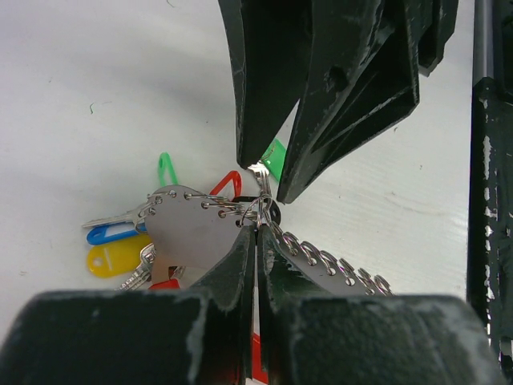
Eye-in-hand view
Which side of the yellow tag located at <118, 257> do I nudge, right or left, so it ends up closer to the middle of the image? left
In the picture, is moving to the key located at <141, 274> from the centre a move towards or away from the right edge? away from
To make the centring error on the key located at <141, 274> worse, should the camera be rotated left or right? right
